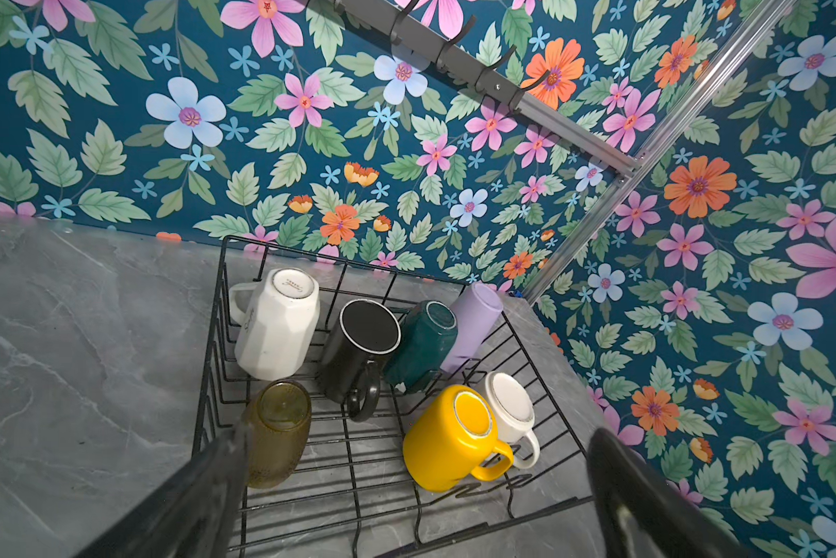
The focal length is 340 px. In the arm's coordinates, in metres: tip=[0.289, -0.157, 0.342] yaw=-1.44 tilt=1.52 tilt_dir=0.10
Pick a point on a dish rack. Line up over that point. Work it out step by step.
Dish rack: pixel (350, 498)
Going straight down, the gripper lands: below the picture
Offset right in the picture ≈ 0.088 m
Offset up in the picture ≈ 0.151 m
Picture right, in the arm's axes = (cos(yaw), sin(yaw)) = (cos(-1.44), sin(-1.44)) = (0.130, -0.991)
Picture up, in the arm's axes = (-sin(yaw), cos(yaw)) = (0.991, 0.130)
Move = offset right × picture right + offset up × picture up = 0.088 × (0.130, -0.991) + 0.151 × (0.991, 0.130) = (0.161, -0.068) m
New position = tip + move = (0.289, -0.157) + (0.161, -0.068) = (0.450, -0.225) m
Distance to move = √(0.161² + (-0.068)²) = 0.175 m
Lined up before the move (within 0.02 m)? 0.175 ≥ 0.02, so no
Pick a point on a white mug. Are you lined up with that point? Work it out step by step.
White mug: pixel (278, 320)
Going straight down, the gripper lands: below the picture
Offset right in the picture ≈ -0.057 m
Offset up in the picture ≈ 0.228 m
Picture right, in the arm's axes = (cos(yaw), sin(yaw)) = (cos(-1.44), sin(-1.44)) = (0.130, -0.991)
Picture up, in the arm's axes = (-sin(yaw), cos(yaw)) = (0.991, 0.130)
Move = offset right × picture right + offset up × picture up = -0.057 × (0.130, -0.991) + 0.228 × (0.991, 0.130) = (0.219, 0.086) m
New position = tip + move = (0.289, -0.157) + (0.219, 0.086) = (0.508, -0.071) m
Distance to move = √(0.219² + 0.086²) = 0.235 m
Lined up (within 0.02 m)? 0.235 ≥ 0.02, so no
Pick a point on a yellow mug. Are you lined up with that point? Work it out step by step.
Yellow mug: pixel (450, 443)
Going straight down, the gripper lands: below the picture
Offset right in the picture ≈ 0.153 m
Offset up in the picture ≈ 0.166 m
Picture right, in the arm's axes = (cos(yaw), sin(yaw)) = (cos(-1.44), sin(-1.44)) = (0.130, -0.991)
Picture up, in the arm's axes = (-sin(yaw), cos(yaw)) = (0.991, 0.130)
Move = offset right × picture right + offset up × picture up = 0.153 × (0.130, -0.991) + 0.166 × (0.991, 0.130) = (0.184, -0.130) m
New position = tip + move = (0.289, -0.157) + (0.184, -0.130) = (0.473, -0.287) m
Distance to move = √(0.184² + (-0.130)²) = 0.225 m
Lined up (within 0.02 m)? 0.225 ≥ 0.02, so no
